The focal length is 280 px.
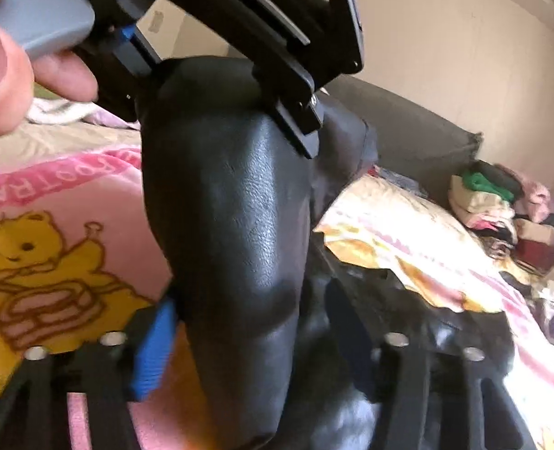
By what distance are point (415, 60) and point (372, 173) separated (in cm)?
112.8

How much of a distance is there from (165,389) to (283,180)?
146 mm

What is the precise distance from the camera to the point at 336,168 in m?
0.136

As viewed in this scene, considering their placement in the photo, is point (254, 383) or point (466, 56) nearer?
point (254, 383)

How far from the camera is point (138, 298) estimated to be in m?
0.206

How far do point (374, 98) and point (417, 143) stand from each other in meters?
0.455

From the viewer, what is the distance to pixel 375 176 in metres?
1.608

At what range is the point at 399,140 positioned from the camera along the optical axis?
1788 mm

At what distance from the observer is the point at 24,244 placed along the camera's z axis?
18.2cm

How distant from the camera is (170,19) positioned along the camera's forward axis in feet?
6.676

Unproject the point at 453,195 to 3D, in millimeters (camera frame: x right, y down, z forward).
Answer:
(1218, -188, 1645)

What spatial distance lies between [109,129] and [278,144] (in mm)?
776

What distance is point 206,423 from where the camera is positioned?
0.136m

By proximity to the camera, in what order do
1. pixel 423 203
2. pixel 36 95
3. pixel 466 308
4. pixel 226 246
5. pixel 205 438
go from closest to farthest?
pixel 226 246 → pixel 205 438 → pixel 466 308 → pixel 36 95 → pixel 423 203

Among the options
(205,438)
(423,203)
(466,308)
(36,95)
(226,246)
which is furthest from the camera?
(423,203)

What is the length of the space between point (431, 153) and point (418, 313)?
1.851 metres

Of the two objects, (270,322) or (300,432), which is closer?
(270,322)

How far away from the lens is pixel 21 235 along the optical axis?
0.188 metres

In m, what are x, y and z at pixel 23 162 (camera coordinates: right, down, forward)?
(-0.421, -0.100, 0.316)

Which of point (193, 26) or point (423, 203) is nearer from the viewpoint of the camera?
point (423, 203)

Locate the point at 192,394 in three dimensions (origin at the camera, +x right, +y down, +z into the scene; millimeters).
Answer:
(-52, 109, 151)

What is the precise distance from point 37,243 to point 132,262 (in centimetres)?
10.2

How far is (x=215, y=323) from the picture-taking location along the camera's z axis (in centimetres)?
10.4
